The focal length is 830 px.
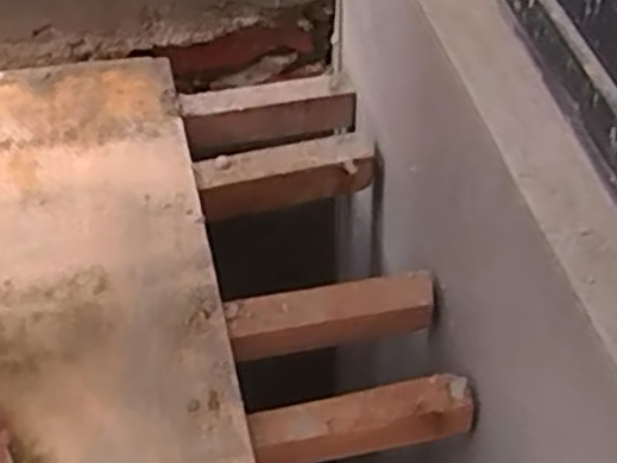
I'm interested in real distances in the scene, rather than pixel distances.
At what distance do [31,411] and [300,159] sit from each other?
351 millimetres

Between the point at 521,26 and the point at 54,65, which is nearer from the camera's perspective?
the point at 521,26

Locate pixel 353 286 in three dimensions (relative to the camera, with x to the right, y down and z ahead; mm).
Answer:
(40, 49, 741)

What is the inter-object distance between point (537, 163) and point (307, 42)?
0.495 metres

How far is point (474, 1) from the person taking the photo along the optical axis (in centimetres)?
64.0

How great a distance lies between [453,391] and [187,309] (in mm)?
237

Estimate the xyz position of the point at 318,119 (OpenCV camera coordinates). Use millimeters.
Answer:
(10, -124, 921)

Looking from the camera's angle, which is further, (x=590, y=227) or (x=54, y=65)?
(x=54, y=65)

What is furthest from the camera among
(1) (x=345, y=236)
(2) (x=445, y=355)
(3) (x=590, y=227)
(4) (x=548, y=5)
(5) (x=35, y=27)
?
(1) (x=345, y=236)

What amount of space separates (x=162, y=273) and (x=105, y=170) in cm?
14.2

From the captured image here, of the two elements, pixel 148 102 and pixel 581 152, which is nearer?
pixel 581 152

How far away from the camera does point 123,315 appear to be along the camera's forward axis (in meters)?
0.721

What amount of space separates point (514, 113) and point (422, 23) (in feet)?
0.419

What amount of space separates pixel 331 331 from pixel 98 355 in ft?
0.663

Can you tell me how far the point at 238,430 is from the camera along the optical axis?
25.91 inches

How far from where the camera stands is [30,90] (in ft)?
2.878

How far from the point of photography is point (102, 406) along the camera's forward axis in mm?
671

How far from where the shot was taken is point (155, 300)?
2.395 ft

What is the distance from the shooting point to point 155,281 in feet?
2.433

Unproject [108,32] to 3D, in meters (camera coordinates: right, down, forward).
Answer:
(-0.215, -0.214, 0.891)

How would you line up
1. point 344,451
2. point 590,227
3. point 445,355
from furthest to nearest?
1. point 445,355
2. point 344,451
3. point 590,227

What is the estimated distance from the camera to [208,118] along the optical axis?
2.933 ft

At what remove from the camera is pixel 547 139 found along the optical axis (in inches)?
21.64
